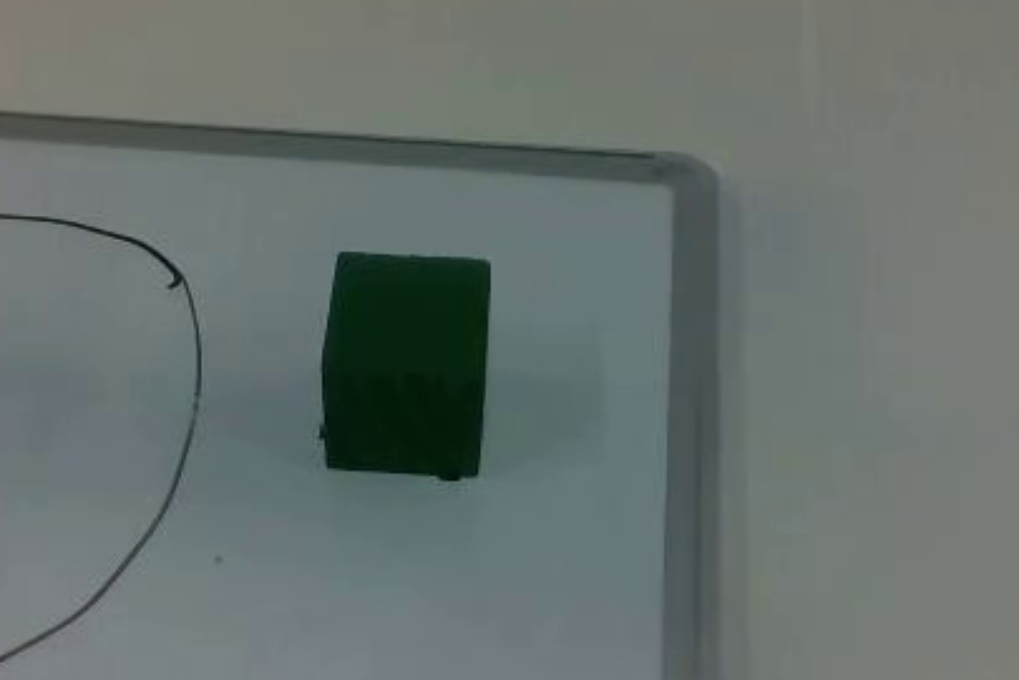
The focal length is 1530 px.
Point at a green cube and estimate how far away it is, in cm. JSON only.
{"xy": [406, 361], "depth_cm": 44.8}
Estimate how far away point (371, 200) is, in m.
0.579
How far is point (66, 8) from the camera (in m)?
0.669
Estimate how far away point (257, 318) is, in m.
0.535
